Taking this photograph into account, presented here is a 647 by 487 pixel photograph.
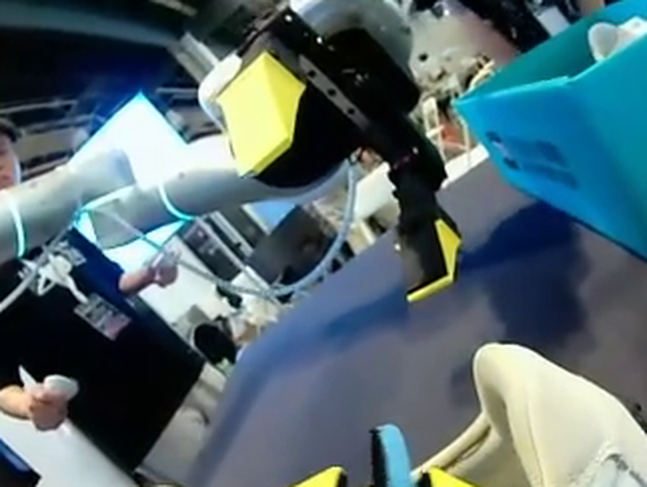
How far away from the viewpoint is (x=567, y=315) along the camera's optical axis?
10.28 inches

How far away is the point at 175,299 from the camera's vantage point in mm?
3785

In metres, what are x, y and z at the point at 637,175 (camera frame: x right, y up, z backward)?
(0.189, 0.051, -0.206)

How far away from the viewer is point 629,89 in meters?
0.192

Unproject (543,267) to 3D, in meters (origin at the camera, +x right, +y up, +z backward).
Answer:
(0.191, -0.016, -0.332)

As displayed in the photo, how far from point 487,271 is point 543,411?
336mm

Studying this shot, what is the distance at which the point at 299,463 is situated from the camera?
0.367 m

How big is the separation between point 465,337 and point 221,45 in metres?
7.302

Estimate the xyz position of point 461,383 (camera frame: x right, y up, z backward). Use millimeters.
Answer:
(103, -104, -292)

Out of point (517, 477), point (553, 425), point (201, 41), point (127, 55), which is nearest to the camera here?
point (553, 425)

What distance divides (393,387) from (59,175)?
0.608 metres

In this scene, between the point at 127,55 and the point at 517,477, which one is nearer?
the point at 517,477

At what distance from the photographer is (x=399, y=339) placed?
42.9cm

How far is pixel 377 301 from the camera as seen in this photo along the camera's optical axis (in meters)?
0.571

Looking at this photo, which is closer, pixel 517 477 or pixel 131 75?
pixel 517 477

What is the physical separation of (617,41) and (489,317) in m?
0.397

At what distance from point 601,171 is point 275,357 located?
612 mm

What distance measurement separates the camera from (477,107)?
425 mm

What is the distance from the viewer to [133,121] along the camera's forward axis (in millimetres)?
1801

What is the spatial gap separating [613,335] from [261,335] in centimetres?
80.9

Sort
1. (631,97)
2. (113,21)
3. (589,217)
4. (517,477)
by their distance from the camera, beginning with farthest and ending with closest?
(113,21)
(589,217)
(631,97)
(517,477)

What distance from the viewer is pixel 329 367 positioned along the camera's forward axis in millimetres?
509

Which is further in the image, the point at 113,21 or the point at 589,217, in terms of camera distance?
the point at 113,21
